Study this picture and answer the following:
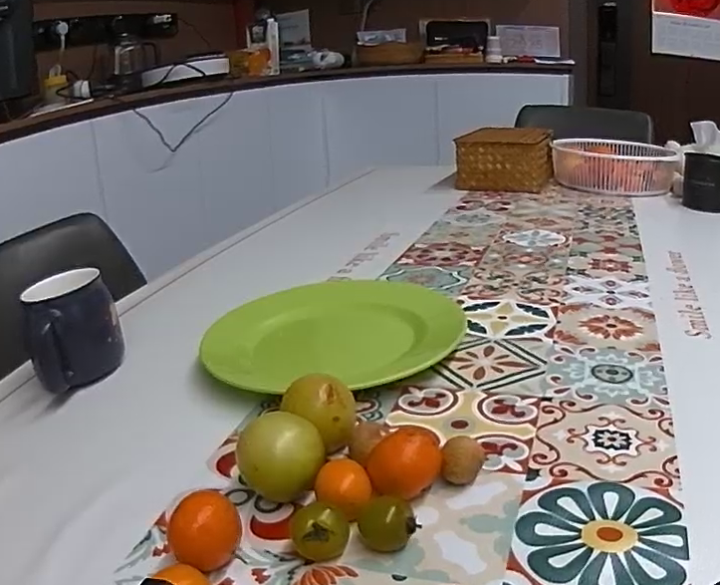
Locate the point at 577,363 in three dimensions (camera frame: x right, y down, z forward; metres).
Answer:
(0.170, 0.053, 0.460)

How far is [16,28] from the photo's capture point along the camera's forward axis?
1354 mm

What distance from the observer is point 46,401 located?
49.0cm

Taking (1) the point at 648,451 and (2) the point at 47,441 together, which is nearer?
(1) the point at 648,451

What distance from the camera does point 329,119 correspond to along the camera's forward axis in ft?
7.601

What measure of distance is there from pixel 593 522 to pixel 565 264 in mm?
443

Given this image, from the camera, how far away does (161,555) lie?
301mm

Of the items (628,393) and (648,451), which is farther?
(628,393)

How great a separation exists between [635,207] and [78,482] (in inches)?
35.99

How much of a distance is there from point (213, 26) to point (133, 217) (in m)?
1.239

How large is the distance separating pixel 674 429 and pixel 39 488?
435mm

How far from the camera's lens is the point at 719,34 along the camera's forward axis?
2.064 meters

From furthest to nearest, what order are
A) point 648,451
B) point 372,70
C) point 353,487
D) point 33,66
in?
point 372,70, point 33,66, point 648,451, point 353,487

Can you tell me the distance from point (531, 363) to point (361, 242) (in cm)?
40.2

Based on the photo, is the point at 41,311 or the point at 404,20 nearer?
the point at 41,311

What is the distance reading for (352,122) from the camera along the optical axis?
2293 mm

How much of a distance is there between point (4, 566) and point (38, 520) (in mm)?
43

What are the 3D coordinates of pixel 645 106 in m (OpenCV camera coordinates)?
(1.150, -0.822, 2.295)

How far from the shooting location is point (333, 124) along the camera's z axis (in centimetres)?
232.2

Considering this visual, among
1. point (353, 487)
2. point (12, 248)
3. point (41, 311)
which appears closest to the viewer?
point (353, 487)

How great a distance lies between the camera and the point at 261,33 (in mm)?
1989

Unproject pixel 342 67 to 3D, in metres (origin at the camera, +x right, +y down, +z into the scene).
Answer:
(-0.093, -0.928, 2.414)

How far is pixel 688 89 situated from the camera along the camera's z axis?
219.8 cm
